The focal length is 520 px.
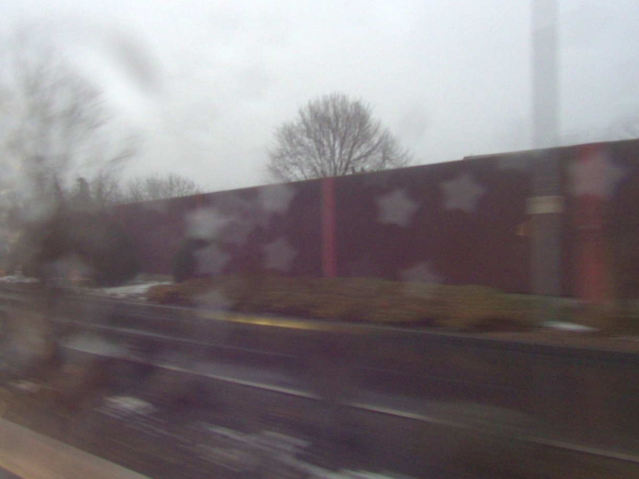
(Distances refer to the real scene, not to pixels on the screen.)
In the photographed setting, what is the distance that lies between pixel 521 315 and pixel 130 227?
5.92 metres

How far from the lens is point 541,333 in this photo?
26.5 feet

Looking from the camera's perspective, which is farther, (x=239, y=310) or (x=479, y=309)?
(x=239, y=310)

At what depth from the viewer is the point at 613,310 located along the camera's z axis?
7.82m

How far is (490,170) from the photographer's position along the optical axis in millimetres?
10846

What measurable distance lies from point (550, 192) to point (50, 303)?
28.6 feet

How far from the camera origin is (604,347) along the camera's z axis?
7607mm

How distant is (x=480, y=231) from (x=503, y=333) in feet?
10.6

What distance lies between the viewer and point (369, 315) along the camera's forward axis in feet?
31.3

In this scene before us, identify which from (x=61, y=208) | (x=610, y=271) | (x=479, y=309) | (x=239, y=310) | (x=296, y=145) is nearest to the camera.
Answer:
(x=61, y=208)

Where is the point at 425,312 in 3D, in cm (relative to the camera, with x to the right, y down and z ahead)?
(173, 119, 904)

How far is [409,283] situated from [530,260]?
89.5 inches

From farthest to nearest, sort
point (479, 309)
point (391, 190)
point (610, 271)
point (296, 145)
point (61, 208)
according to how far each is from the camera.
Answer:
point (296, 145) → point (391, 190) → point (610, 271) → point (479, 309) → point (61, 208)

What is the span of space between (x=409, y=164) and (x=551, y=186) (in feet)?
13.6

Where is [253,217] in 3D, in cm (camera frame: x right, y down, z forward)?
(-205, -65, 1582)

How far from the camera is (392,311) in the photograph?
9.32 metres

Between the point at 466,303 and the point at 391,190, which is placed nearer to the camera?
the point at 466,303

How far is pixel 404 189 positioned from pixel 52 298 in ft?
28.3

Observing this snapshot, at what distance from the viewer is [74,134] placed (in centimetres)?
515

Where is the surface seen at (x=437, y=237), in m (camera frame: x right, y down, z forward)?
(2.49, -0.04, 11.72)

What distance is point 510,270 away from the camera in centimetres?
1071

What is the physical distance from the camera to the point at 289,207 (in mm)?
14652
